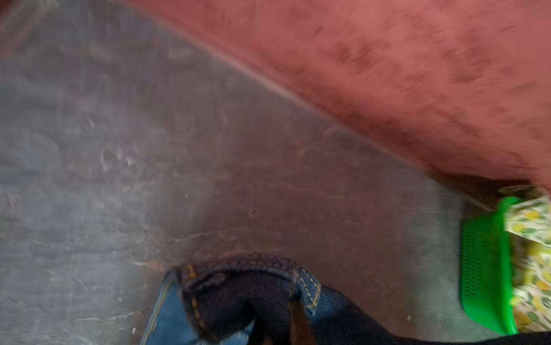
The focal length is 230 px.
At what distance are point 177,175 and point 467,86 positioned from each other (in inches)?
16.98

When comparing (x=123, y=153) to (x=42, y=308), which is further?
(x=123, y=153)

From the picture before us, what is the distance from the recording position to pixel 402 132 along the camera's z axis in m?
0.456

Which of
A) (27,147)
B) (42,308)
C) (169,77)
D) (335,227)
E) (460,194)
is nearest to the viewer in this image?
(42,308)

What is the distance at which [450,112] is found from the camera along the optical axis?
1.240 feet

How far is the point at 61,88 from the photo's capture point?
29.0cm

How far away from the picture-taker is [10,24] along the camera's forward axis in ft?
0.950

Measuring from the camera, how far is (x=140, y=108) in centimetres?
31.9

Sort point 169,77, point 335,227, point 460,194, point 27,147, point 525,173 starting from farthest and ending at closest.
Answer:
point 460,194, point 525,173, point 335,227, point 169,77, point 27,147

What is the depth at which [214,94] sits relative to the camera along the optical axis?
368mm

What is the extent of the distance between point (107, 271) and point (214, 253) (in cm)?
11.6

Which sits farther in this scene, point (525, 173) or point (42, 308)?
point (525, 173)

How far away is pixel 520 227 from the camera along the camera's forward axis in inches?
17.03

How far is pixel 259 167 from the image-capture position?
365 mm

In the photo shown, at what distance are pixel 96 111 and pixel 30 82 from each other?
7.0 centimetres

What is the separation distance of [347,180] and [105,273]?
37.6 centimetres

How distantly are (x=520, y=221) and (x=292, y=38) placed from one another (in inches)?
21.23

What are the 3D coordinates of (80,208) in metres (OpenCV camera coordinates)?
(-0.221, 0.038, 0.266)

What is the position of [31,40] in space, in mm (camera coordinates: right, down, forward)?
(-298, -150, 292)

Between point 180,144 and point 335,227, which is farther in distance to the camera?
point 335,227

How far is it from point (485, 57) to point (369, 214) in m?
0.267

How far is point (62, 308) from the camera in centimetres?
23.7

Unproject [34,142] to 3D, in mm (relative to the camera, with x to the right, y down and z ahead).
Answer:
(-271, -31, 266)
